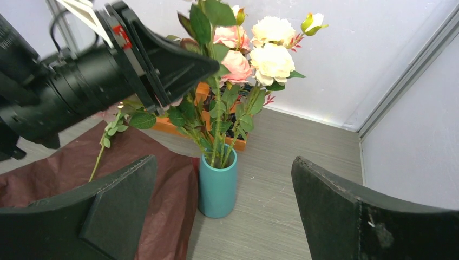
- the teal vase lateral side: left
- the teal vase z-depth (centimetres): 46.9
